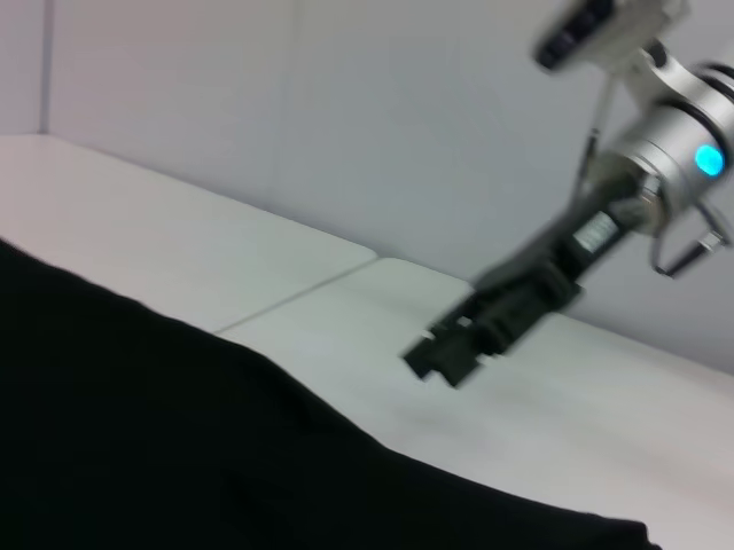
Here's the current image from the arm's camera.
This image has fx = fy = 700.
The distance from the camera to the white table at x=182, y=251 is 72.4 cm.
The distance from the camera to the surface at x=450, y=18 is 79.8 cm.
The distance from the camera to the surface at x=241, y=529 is 35.5 cm.
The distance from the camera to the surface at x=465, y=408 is 53.7 cm.
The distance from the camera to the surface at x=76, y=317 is 52.8 cm.
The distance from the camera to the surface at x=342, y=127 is 87.8 cm.
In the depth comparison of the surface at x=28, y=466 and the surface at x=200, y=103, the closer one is the surface at x=28, y=466.
